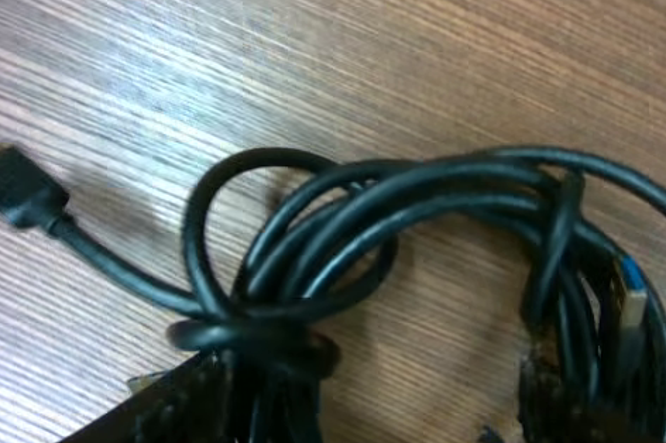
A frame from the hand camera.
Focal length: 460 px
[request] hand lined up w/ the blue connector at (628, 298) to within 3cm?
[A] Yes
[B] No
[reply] B
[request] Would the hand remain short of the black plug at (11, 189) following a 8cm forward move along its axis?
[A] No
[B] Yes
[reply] A
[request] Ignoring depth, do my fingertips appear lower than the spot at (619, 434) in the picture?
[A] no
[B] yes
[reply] A
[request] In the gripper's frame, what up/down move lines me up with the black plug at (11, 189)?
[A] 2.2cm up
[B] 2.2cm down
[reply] A
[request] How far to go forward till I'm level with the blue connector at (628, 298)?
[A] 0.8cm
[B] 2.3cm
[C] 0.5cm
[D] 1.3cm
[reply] B
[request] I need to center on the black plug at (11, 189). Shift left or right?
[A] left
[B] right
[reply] A
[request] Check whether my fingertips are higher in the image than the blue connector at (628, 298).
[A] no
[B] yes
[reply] A
